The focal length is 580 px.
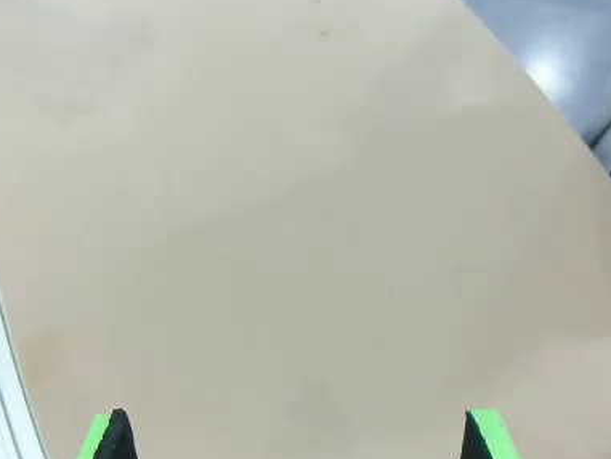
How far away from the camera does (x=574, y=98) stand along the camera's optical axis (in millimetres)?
1746

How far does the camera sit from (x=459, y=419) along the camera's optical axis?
43.5 cm

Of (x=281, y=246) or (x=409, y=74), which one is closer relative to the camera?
(x=281, y=246)

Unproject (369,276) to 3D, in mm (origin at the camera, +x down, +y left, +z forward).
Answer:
(40, -54, 491)

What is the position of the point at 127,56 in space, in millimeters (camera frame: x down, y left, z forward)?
(-193, 197, 609)

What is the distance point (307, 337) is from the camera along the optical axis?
0.47 metres

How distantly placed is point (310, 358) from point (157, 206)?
196 millimetres

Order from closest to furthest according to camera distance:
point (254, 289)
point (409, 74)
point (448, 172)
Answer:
point (254, 289)
point (448, 172)
point (409, 74)

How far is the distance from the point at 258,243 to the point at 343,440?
0.600 feet

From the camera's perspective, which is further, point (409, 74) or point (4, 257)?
point (409, 74)

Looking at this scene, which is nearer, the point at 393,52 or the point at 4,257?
the point at 4,257

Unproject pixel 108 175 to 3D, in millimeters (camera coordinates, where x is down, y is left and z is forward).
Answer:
(-53, 188, 535)

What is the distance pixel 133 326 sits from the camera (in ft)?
1.53

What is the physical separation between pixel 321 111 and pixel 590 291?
31.2 centimetres

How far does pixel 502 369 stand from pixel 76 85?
0.51m

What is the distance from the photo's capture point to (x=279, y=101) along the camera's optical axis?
0.58 meters

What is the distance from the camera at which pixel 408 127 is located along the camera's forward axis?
22.35 inches

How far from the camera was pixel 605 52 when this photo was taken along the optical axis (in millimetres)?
1869

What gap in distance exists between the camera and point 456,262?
49.9cm

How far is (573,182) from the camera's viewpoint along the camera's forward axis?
1.784ft

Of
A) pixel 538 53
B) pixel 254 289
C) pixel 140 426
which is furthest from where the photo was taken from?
pixel 538 53

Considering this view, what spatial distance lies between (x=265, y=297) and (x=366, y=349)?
94 millimetres
